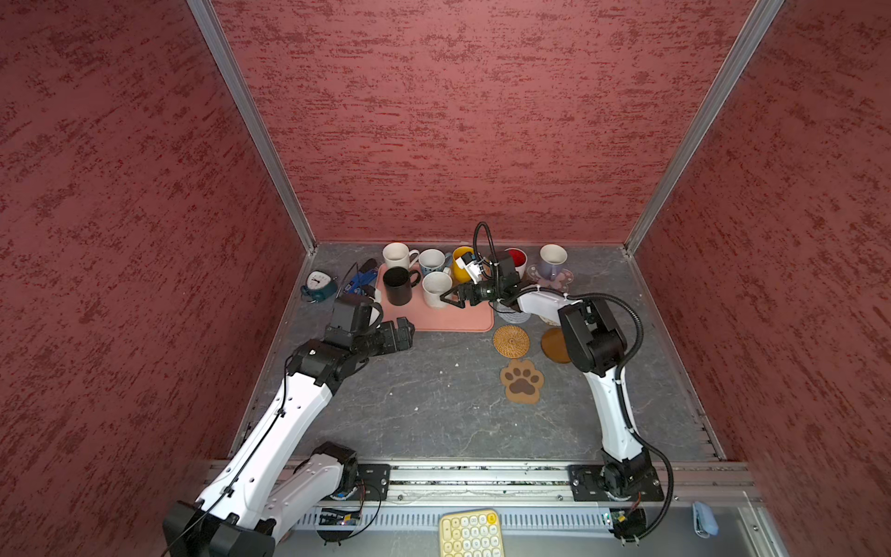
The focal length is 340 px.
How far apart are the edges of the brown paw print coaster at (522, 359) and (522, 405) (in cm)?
12.2
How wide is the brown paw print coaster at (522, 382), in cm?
12.1
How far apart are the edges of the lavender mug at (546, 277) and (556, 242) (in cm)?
12.2
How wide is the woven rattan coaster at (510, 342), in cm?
10.0
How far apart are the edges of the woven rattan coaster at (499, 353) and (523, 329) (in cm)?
10.4
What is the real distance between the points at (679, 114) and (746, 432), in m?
0.809
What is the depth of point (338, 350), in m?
0.536
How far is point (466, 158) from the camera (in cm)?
99.1
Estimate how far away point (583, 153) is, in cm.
98.1
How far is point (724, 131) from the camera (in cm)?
84.7
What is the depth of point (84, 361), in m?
0.514
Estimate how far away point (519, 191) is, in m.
1.087
